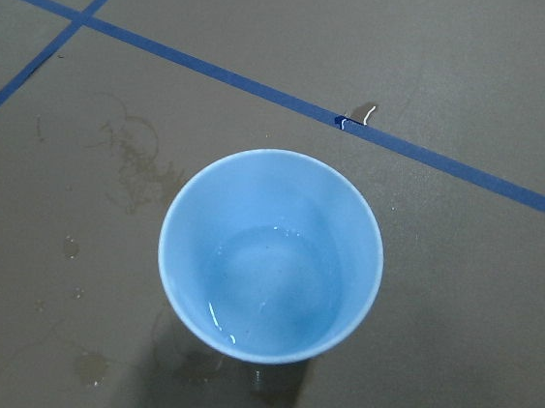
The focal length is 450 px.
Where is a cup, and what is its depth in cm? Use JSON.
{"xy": [270, 257], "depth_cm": 22.9}
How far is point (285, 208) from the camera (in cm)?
20.6
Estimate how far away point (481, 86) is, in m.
0.28
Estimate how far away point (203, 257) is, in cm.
21.2
